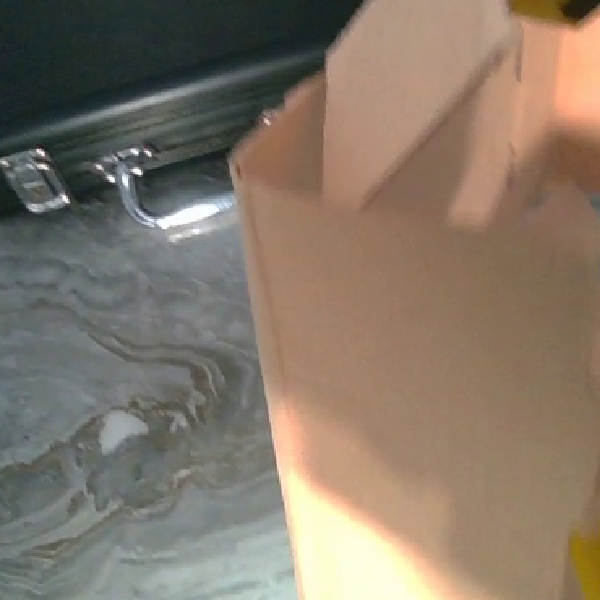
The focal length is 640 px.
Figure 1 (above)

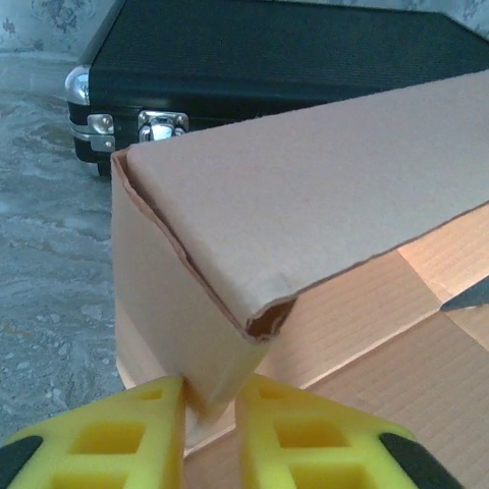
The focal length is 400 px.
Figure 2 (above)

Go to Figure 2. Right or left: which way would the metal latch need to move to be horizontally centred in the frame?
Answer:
right
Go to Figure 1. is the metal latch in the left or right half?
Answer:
left
